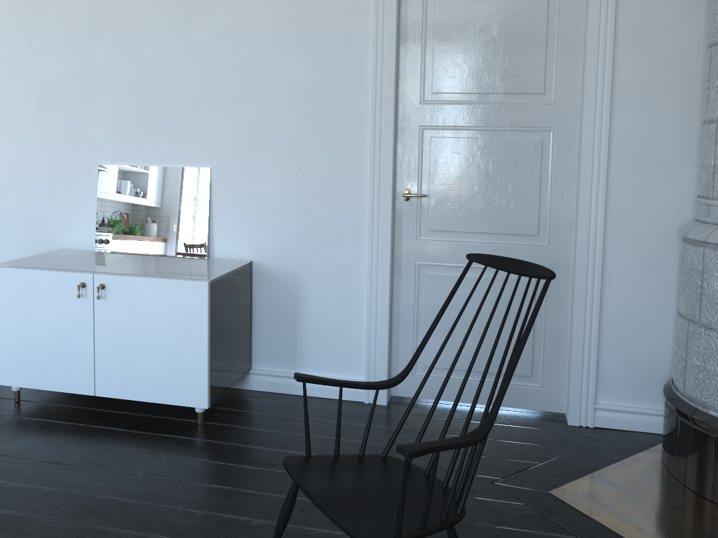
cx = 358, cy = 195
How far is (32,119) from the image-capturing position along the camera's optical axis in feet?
12.0

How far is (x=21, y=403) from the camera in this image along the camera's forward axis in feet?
10.6

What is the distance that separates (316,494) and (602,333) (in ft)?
6.20

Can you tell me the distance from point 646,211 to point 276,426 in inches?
81.9

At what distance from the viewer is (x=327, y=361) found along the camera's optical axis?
11.1 ft

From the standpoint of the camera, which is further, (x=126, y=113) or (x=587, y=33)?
(x=126, y=113)

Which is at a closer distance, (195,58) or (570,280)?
(570,280)

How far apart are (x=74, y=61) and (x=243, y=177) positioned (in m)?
1.22

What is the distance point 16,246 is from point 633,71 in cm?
359

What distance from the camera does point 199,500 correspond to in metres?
2.38

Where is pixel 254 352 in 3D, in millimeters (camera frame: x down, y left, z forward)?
(882, 583, 3459)

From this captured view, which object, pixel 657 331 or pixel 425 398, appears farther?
pixel 425 398

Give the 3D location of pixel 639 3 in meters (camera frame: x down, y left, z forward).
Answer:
(-0.91, -1.33, 2.92)

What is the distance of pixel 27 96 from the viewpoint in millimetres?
3643

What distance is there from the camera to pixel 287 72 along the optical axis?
3.30 m

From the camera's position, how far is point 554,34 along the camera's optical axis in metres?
3.06

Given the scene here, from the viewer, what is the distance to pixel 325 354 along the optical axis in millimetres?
3372

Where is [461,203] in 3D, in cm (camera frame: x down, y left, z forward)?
(4, -53, 321)

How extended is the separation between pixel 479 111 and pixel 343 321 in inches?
52.3

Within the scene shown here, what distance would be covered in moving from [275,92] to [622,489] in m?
2.46

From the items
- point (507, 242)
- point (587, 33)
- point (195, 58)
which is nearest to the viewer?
point (587, 33)

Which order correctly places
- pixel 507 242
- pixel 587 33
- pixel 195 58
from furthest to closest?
pixel 195 58 > pixel 507 242 > pixel 587 33

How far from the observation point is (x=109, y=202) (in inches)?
140
